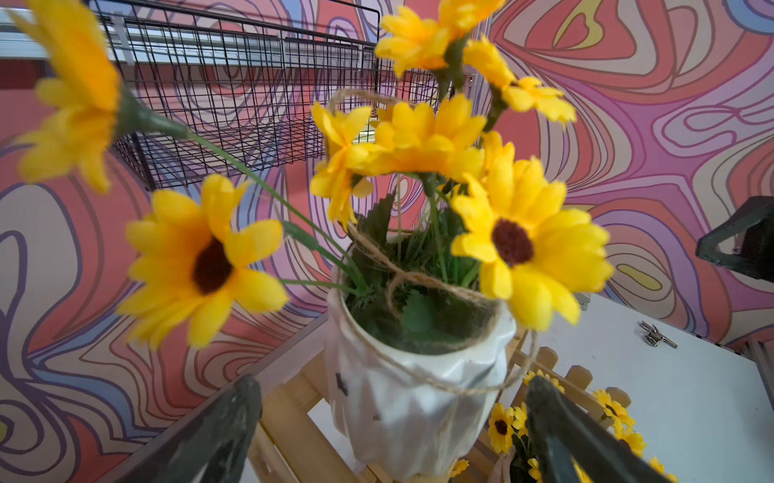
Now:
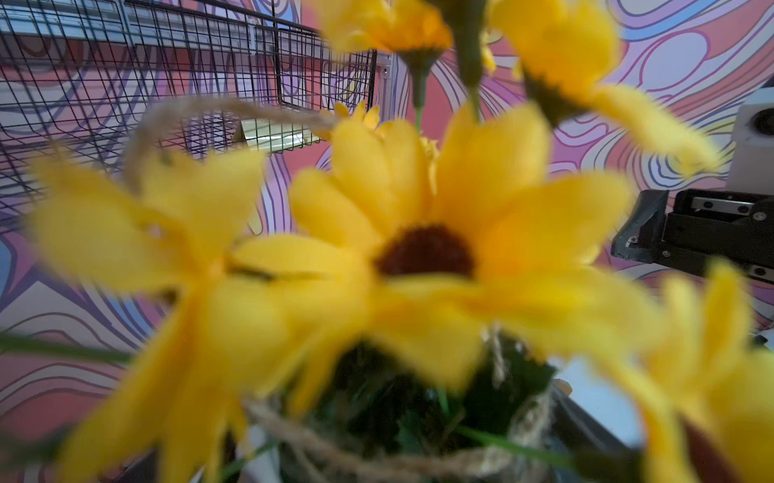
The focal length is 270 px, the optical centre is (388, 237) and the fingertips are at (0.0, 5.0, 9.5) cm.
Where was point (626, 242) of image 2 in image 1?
[719, 245]
